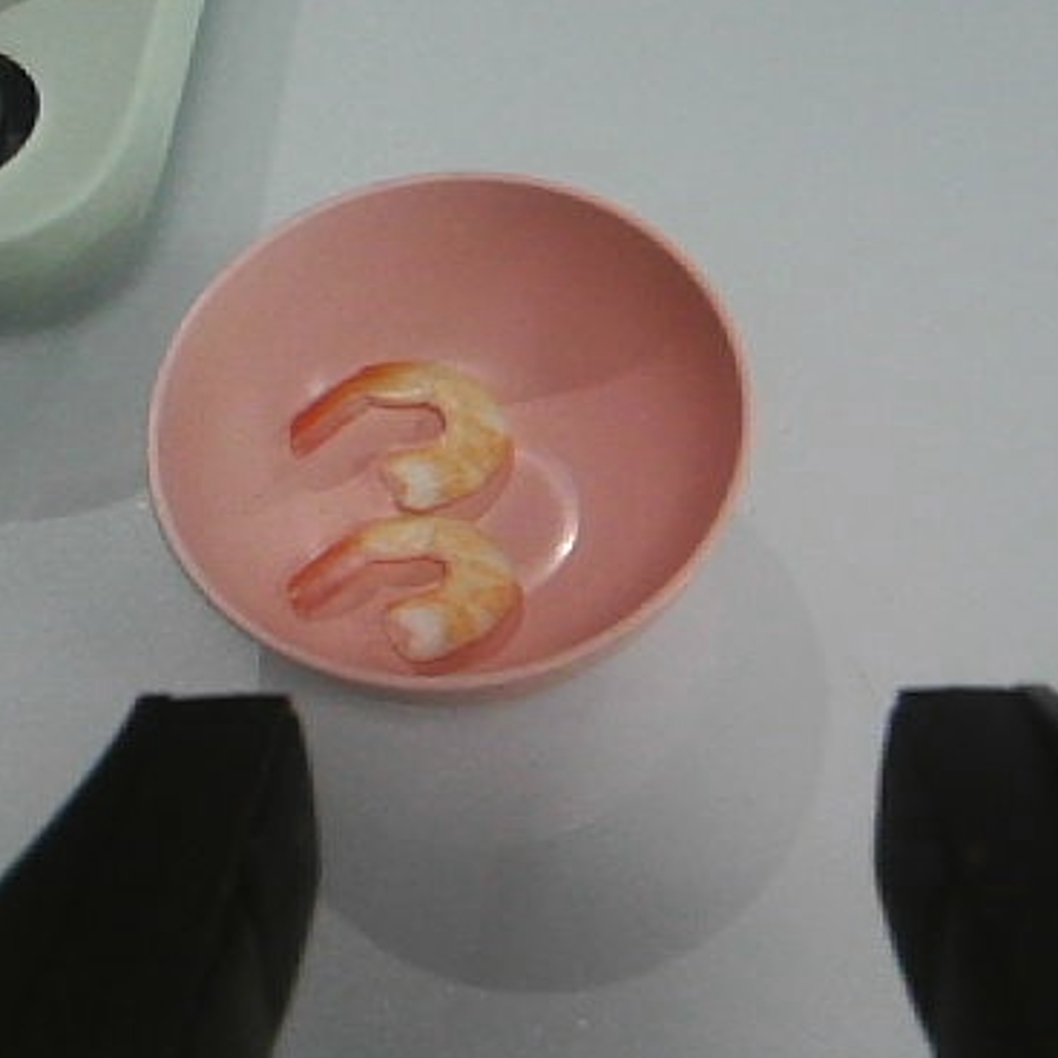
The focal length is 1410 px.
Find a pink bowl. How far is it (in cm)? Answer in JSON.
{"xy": [510, 277], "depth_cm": 36.7}
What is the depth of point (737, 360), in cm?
32.0
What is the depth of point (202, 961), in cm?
8.5
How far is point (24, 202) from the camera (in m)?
0.350
